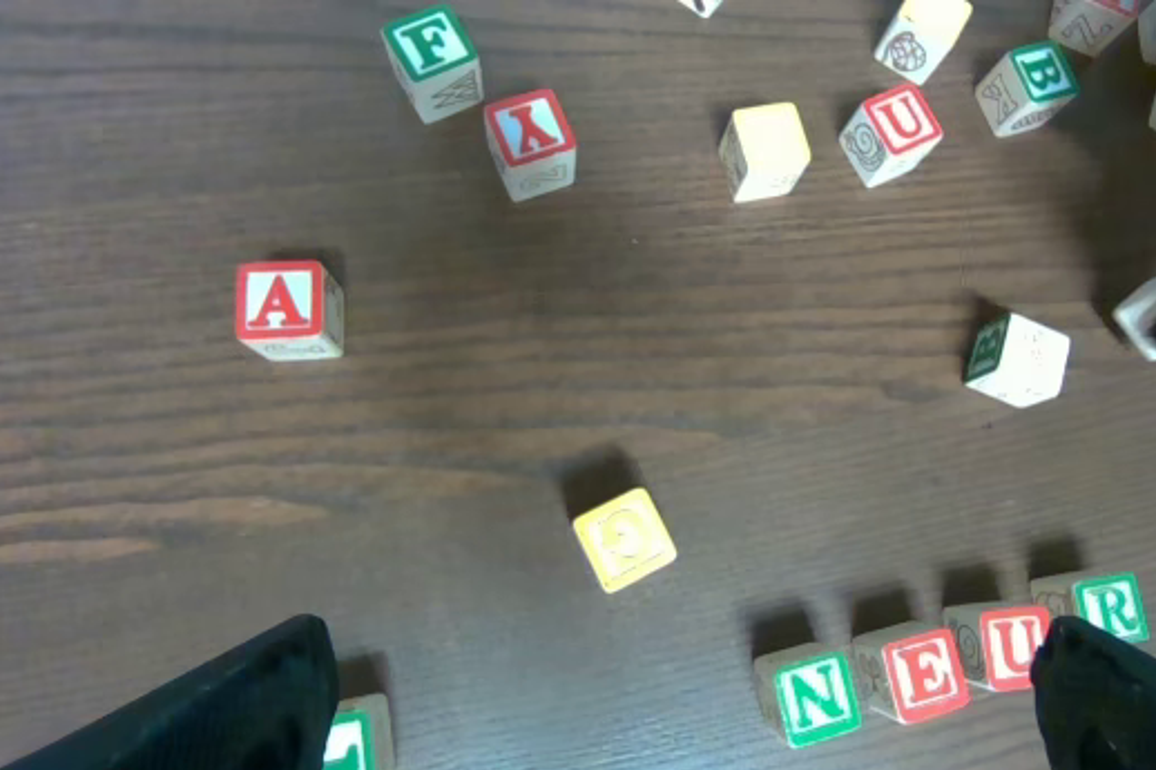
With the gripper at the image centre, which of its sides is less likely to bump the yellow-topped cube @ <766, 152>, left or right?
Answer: left
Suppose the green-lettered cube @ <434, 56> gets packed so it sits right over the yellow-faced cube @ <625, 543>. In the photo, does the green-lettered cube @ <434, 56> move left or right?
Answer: right
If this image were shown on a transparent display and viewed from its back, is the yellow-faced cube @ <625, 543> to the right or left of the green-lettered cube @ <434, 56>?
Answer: left
